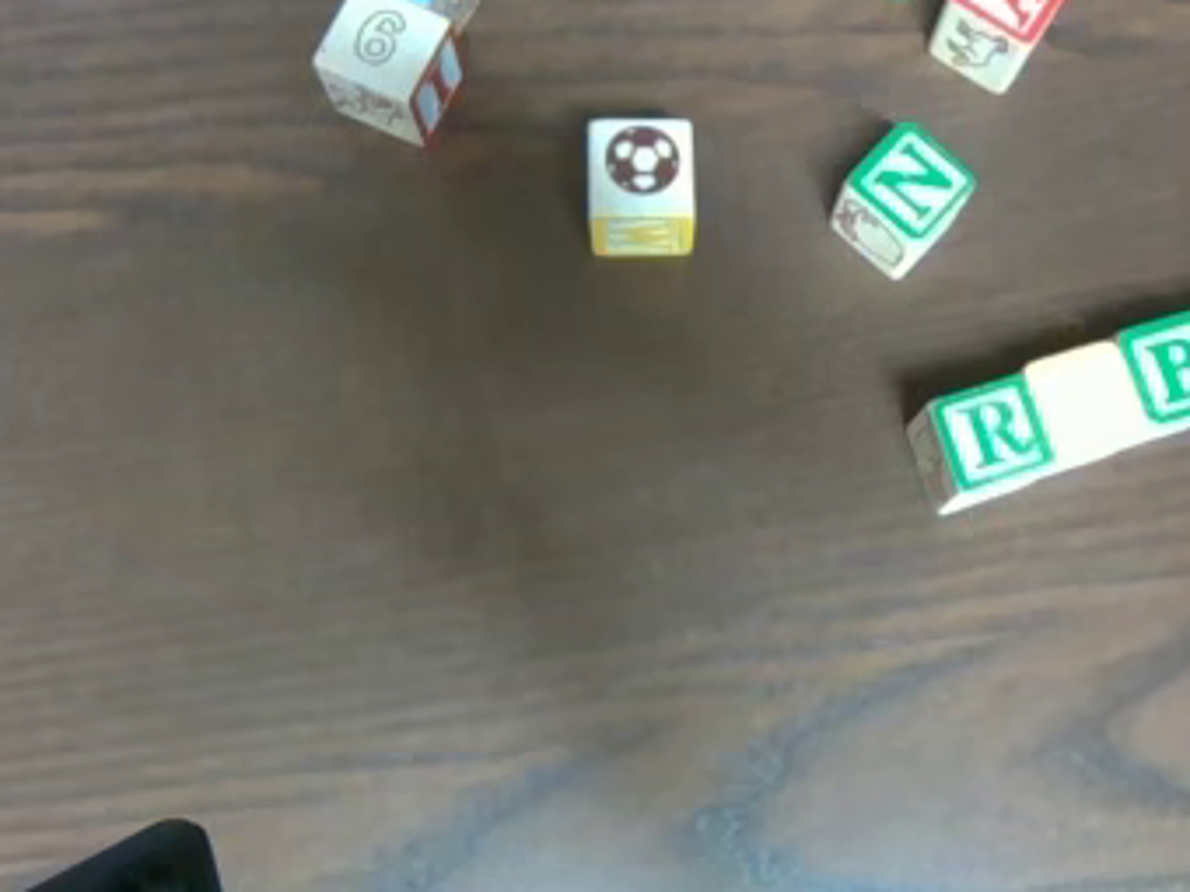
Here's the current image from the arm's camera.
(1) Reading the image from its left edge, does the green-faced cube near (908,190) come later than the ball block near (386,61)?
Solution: Yes
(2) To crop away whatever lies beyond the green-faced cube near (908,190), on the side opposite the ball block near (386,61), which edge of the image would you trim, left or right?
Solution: Right
